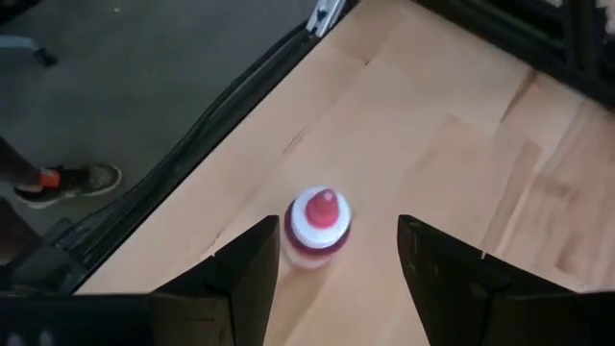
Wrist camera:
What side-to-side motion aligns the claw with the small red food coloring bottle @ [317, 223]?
left 0.8 centimeters

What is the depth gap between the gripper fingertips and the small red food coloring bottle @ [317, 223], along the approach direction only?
2.3 centimeters

